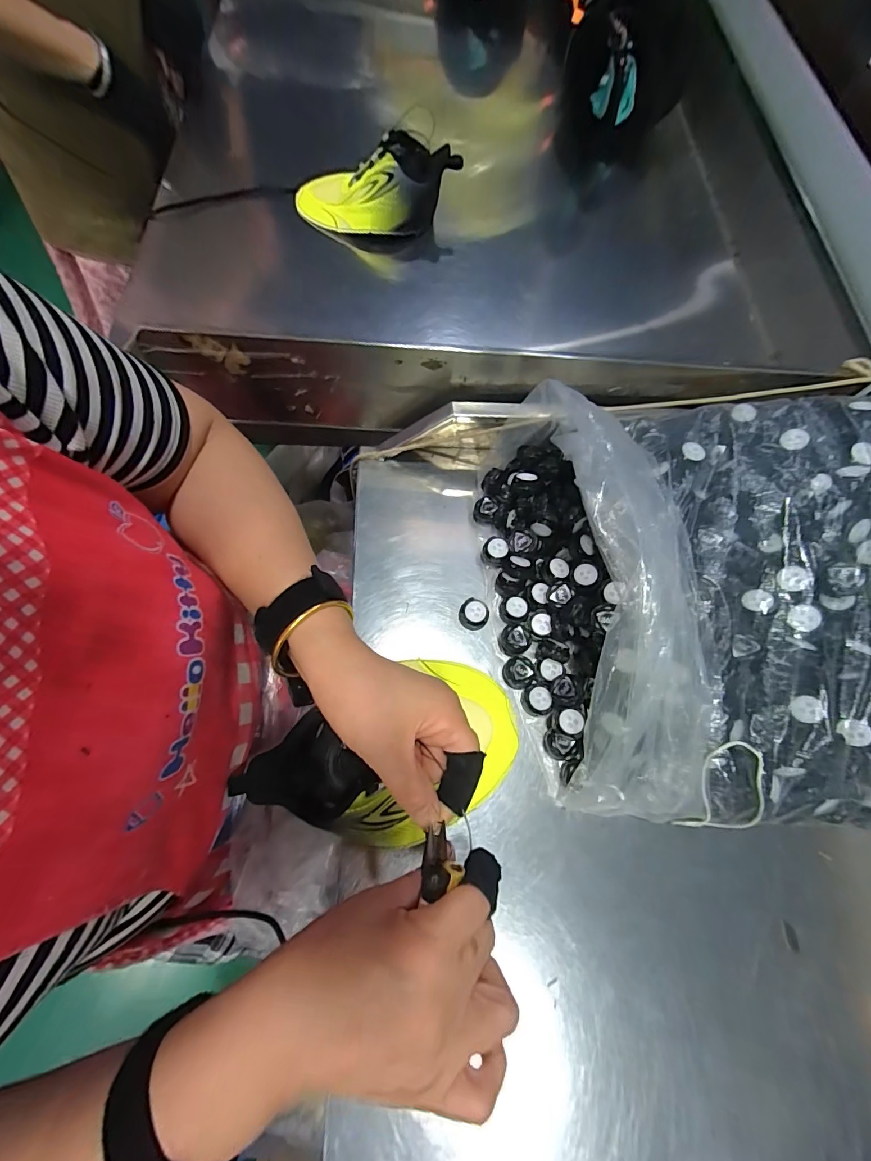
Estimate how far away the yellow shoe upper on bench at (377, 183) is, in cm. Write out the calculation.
Opposite edges: (313, 227), (449, 145)
Physical size ≈ 20.3 cm
Size in the image = sqrt((449 - 313)^2 + (227 - 145)^2) = 159 px
Focal length ≈ 430 px
Distance from the camera = focal length * physical size / size in the image = 430 * 20.3 / 159 = 54.9 cm
